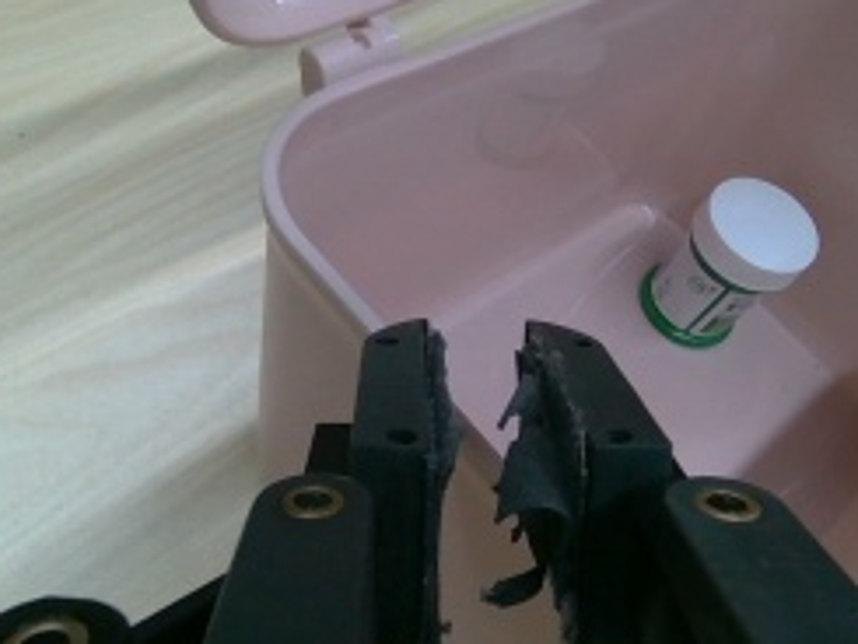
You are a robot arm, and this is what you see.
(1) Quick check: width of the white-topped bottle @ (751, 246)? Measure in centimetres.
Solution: about 3.0 centimetres
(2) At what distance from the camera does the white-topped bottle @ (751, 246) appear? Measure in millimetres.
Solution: about 249 millimetres
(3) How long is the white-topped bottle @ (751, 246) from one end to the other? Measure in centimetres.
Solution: about 6.5 centimetres
